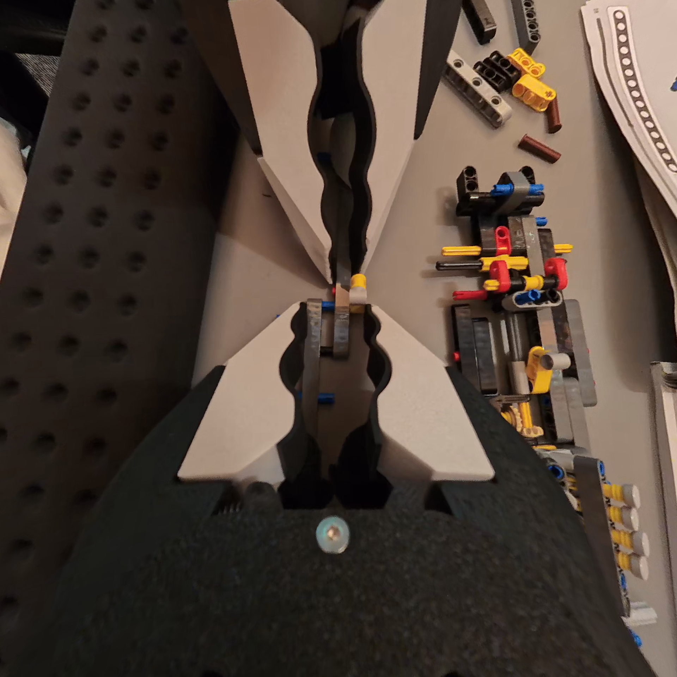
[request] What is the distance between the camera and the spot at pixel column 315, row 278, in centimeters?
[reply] roughly 15.7 centimeters
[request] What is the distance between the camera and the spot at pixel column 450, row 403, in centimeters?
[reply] roughly 8.0 centimeters
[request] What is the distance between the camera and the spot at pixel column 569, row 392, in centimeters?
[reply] roughly 14.0 centimeters
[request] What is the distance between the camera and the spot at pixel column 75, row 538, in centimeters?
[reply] roughly 12.0 centimeters
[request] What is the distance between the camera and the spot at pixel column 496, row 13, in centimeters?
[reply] roughly 18.1 centimeters
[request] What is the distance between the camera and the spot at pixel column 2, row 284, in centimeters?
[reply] roughly 13.7 centimeters
